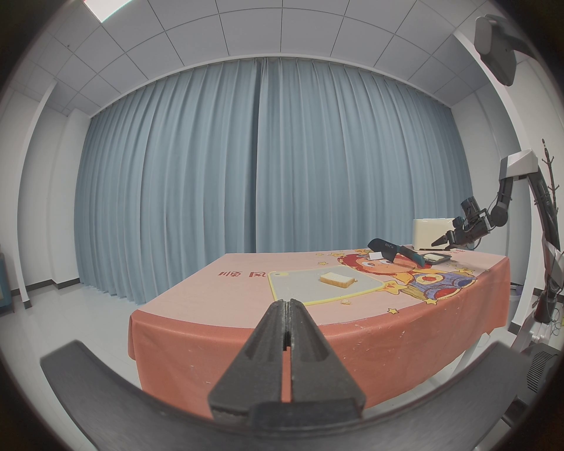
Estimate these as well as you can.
**Question:** how much deeper in the frame is the spot at (153, 232) than the spot at (239, 315)
In feet, please.
**Answer:** Roughly 3.3 ft.

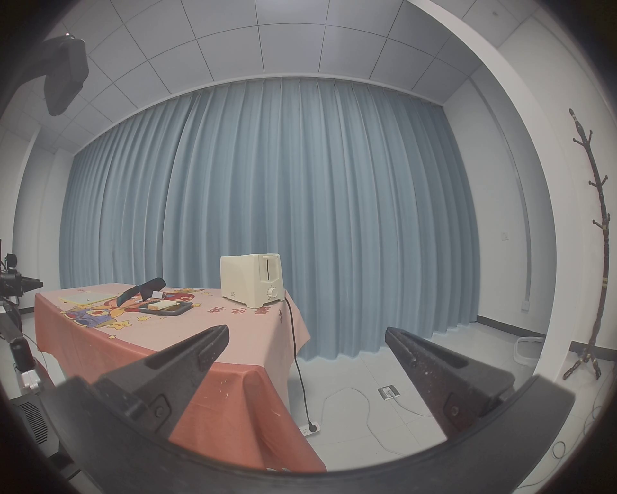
**Question:** how much deeper in the frame is the spot at (317, 135) than the spot at (273, 320)
In feet, please.
**Answer:** Roughly 3.1 ft.

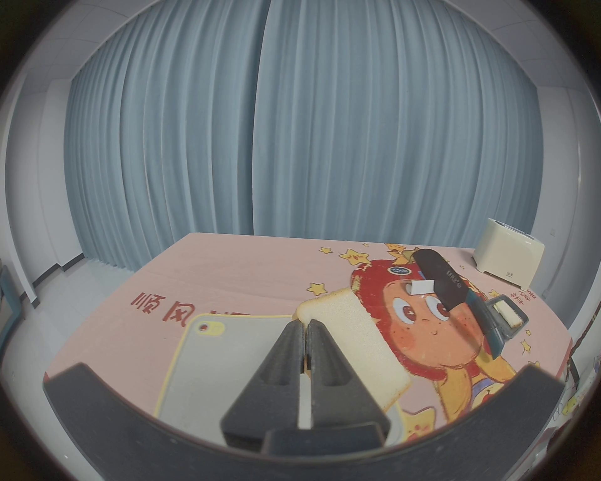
**Question:** how much deeper in the frame is the spot at (348, 104) than the spot at (256, 238)
In feet, please.
**Answer:** Roughly 0.7 ft.

